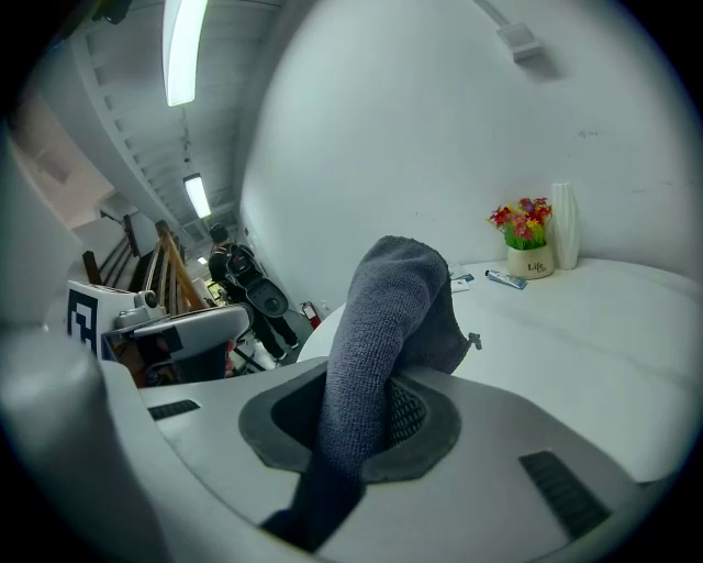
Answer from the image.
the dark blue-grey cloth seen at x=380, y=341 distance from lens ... 8 cm
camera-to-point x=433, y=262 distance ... 11 cm
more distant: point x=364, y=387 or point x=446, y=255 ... Point x=446, y=255
